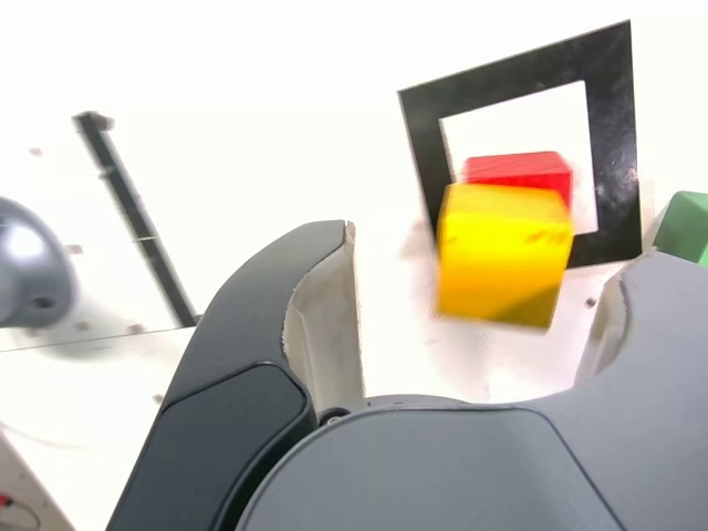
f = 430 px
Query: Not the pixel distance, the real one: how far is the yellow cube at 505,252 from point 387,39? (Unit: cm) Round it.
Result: 12 centimeters.
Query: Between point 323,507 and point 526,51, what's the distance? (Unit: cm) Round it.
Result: 20 centimeters.
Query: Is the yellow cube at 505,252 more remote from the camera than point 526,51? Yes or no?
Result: No.
